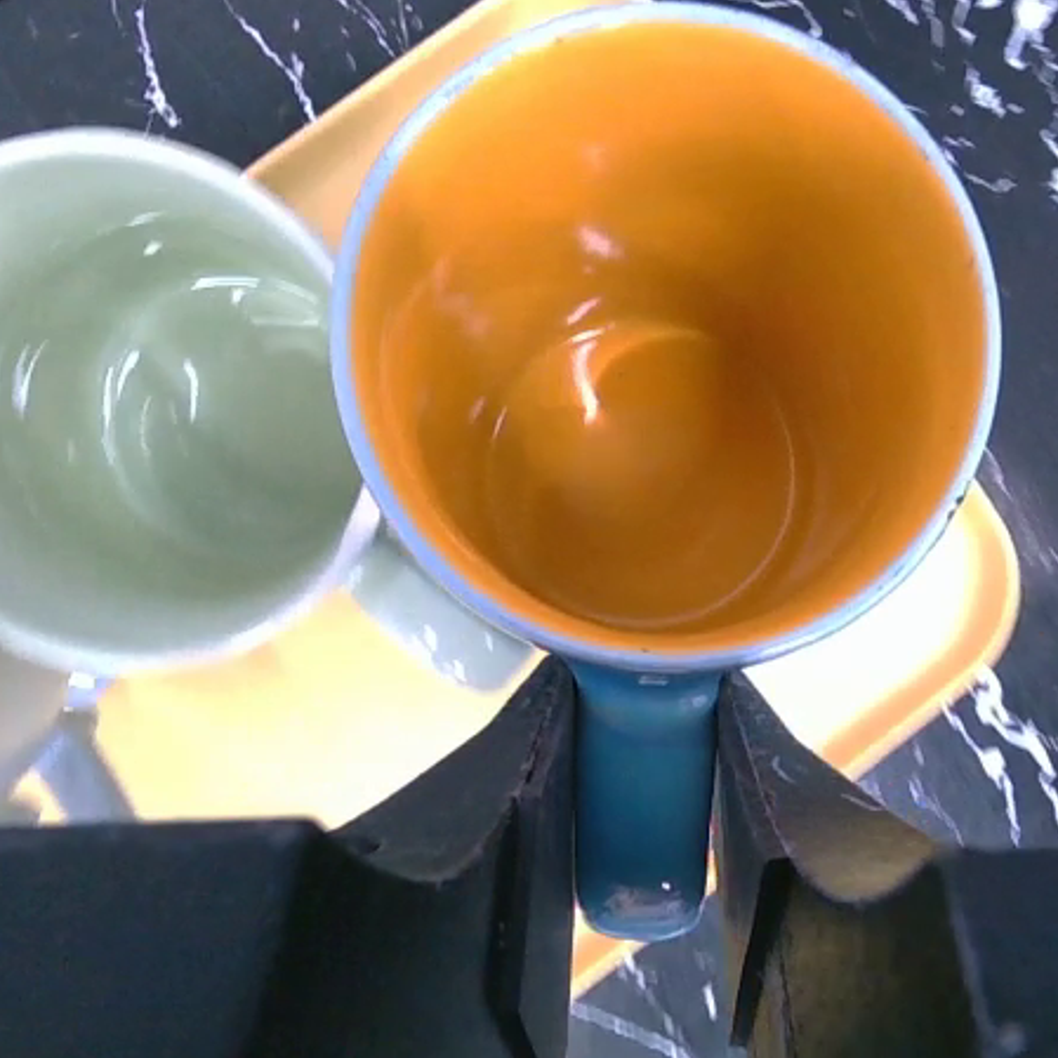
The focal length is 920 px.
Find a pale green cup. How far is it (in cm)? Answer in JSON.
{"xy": [133, 392], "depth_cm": 22.1}
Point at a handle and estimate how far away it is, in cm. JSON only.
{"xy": [644, 781], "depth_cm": 13.3}
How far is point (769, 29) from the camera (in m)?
0.119
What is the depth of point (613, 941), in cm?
26.7
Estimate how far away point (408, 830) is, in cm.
7.7
